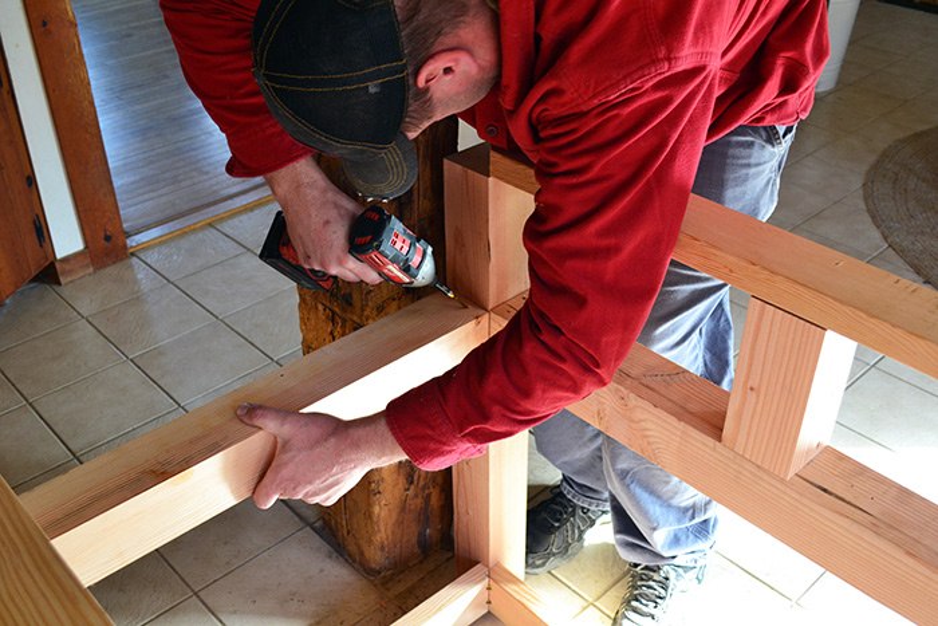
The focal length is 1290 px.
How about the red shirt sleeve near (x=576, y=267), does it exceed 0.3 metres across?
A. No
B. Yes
A

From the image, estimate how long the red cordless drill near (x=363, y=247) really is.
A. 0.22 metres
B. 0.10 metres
A

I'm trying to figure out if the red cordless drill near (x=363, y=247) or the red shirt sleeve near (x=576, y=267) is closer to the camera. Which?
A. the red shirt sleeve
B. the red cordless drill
A

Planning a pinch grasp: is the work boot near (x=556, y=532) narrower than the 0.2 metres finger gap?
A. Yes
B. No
A

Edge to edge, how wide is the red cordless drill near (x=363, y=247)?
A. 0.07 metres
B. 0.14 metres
A

